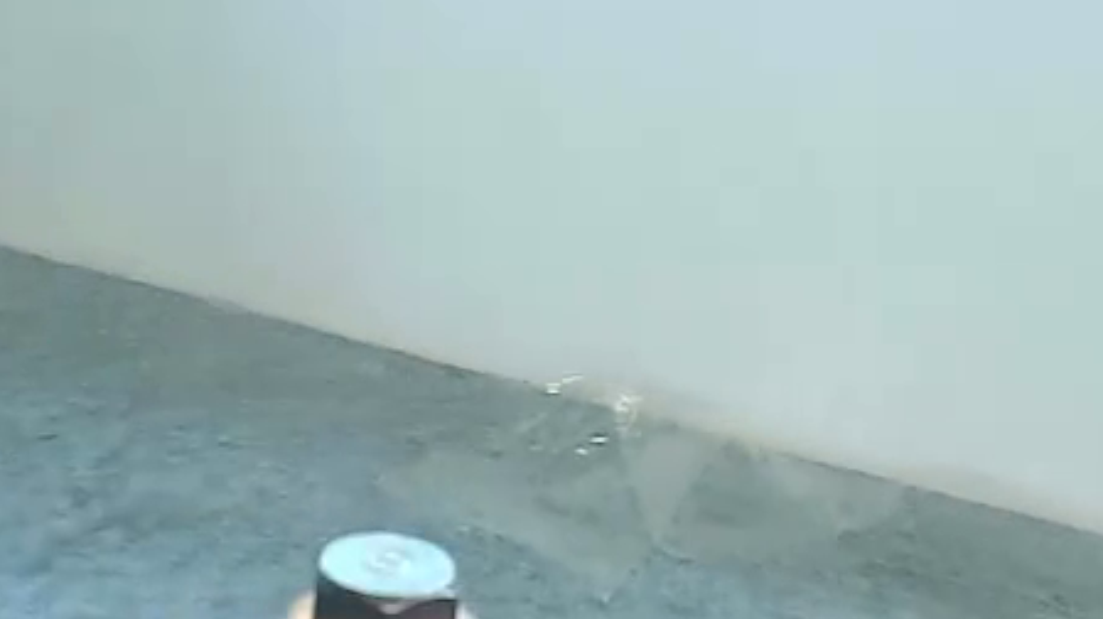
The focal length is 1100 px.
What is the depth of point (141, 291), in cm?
61.4
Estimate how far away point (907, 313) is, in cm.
43.5
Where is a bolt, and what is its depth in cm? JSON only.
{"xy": [386, 598], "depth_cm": 10.7}
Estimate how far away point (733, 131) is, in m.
0.439
